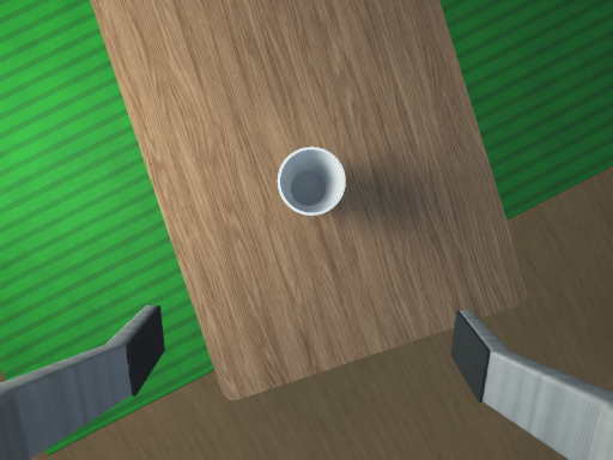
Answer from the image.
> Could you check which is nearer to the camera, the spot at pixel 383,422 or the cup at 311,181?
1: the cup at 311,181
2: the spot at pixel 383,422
1
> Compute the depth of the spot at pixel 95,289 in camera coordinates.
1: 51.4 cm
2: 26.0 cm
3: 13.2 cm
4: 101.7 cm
1
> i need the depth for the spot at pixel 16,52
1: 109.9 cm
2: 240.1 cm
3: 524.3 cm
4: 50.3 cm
4
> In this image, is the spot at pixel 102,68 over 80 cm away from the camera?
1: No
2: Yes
1
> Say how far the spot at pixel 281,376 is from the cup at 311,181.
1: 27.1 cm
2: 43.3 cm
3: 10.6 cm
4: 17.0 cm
1
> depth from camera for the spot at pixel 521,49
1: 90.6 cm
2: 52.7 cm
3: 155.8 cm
2
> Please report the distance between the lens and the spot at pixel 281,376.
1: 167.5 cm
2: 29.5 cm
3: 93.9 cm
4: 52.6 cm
4
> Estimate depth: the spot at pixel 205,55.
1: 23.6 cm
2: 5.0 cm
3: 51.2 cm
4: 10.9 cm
3
